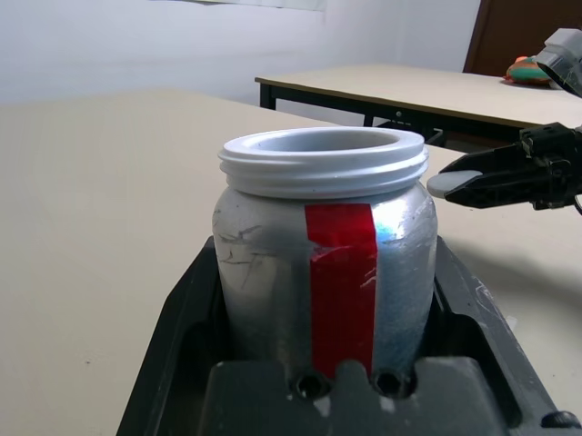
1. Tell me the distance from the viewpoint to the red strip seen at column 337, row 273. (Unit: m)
0.072 metres.
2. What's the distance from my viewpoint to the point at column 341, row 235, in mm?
71 millimetres.
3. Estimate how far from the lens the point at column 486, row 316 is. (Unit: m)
0.076 metres.
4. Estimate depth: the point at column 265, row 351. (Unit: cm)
8.2 centimetres.
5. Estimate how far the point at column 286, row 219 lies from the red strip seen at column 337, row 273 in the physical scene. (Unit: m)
0.015 metres.
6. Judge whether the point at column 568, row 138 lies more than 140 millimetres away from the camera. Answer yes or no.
Yes.
